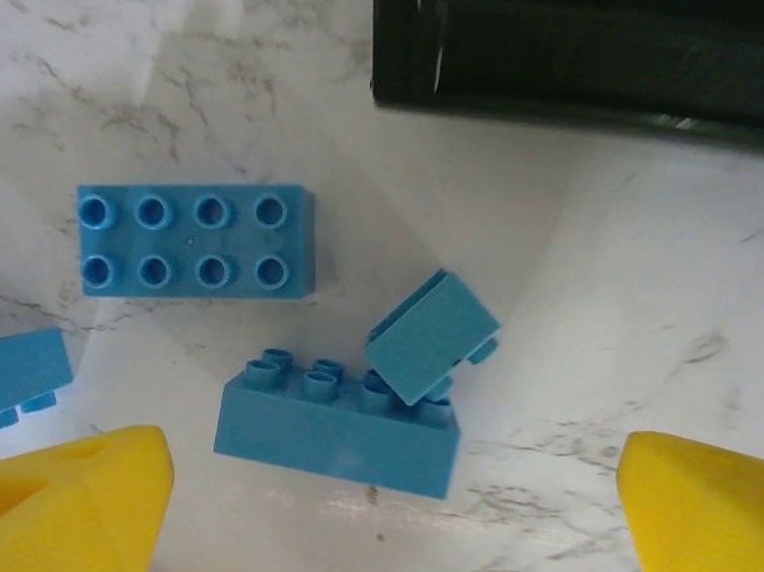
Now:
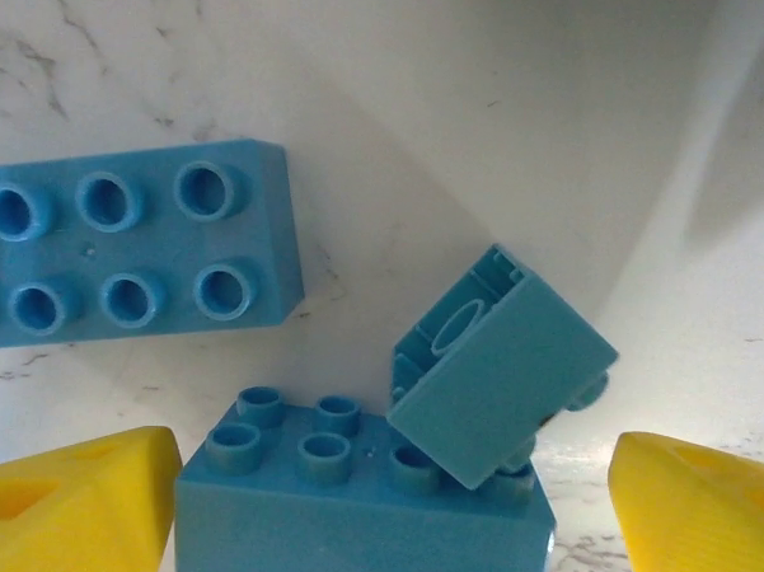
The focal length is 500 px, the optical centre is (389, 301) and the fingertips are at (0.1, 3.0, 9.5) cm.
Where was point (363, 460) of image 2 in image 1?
[343, 395]
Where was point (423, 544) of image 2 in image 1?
[378, 441]
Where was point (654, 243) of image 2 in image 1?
[543, 277]
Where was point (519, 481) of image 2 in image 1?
[440, 408]
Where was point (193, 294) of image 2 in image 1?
[253, 270]
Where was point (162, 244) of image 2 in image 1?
[237, 240]
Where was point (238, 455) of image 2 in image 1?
[265, 375]
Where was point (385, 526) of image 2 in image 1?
[355, 427]
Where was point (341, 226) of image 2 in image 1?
[345, 248]
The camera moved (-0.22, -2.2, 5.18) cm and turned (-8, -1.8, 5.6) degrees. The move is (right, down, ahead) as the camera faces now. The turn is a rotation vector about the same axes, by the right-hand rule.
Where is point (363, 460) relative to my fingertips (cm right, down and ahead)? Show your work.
In image 1: (343, 395)
Lens distortion: small
Corrected for the turn = (343, 395) rotated by (8, 1.8, -5.6) degrees = (365, 327)
Parallax in y = 327 - 460 = -133 px
Pixels from centre = 327 - 301 = 26 px
Depth = (focal length * move down - pixels from centre * move ahead) / parallax = (500 * (-2.2) - 26 * 5.18) / (-133) = (-1100 - 134.68) / (-133) = -1234.68 / (-133) = 9.3 cm
Right of the camera = (x - centre x) * depth / focal length = (363 - 389) * 9.3 / 500 = -0.5 cm
Down from the camera = (y - centre y) * depth / focal length = (460 - 301) * 9.3 / 500 = 3.0 cm
From the fingertips = (right, down, depth) - fingertips = (-0.5, 3.0, 9.3) - (0.1, 3.0, 9.5) = (-0.6, 0.0, -0.2) cm
Between the fingers? yes
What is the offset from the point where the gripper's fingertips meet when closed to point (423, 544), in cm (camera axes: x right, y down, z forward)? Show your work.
In image 1: (378, 441)
Lens distortion: small
Corrected for the turn = (378, 441) rotated by (8, 1.8, -5.6) degrees = (404, 368)
Parallax in y = 368 - 544 = -176 px
Pixels from centre = 368 - 301 = 67 px
Depth = (focal length * move down - pixels from centre * move ahead) / parallax = (500 * (-2.2) - 67 * 5.18) / (-176) = (-1100 - 347.06) / (-176) = -1447.06 / (-176) = 8.2 cm
Right of the camera = (x - centre x) * depth / focal length = (423 - 389) * 8.2 / 500 = 0.6 cm
Down from the camera = (y - centre y) * depth / focal length = (544 - 301) * 8.2 / 500 = 4.0 cm
From the fingertips = (right, down, depth) - fingertips = (0.6, 4.0, 8.2) - (0.1, 3.0, 9.5) = (0.5, 1.0, -1.3) cm
Between the fingers? yes
